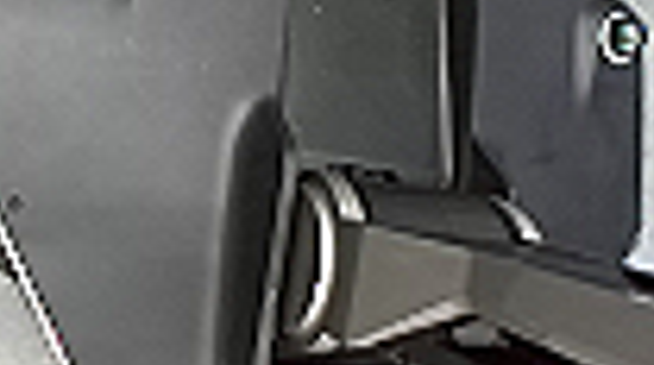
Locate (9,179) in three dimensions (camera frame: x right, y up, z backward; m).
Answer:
(-0.207, 0.002, -0.351)

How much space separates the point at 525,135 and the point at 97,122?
38.9 cm

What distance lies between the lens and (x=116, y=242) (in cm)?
37.7

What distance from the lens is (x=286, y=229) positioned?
39.6cm

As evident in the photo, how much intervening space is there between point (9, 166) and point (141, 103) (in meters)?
0.10

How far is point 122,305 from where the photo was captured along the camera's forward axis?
377mm

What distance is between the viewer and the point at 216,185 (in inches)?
16.06

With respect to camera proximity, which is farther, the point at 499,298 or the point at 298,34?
the point at 298,34

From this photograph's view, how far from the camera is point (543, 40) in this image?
0.58m

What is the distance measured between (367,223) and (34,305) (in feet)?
0.73

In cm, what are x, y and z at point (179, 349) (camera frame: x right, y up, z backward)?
(-10.2, -11.5, -39.0)

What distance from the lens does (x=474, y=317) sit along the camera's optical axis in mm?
308

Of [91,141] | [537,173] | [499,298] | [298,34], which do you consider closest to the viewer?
[499,298]

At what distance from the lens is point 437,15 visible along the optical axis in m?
0.57

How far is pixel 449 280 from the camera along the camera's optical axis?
31.5 cm

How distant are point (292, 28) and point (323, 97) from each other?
6.6 cm

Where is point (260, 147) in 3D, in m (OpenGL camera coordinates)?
(-0.049, 0.025, -0.412)

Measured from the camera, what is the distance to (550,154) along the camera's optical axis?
0.57 meters

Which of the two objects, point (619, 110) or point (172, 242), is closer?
point (172, 242)

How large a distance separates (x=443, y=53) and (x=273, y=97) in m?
0.21

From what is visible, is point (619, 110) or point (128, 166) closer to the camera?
point (128, 166)

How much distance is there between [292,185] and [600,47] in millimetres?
393

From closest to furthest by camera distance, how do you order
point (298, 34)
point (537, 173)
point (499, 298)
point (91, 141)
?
point (499, 298), point (91, 141), point (298, 34), point (537, 173)
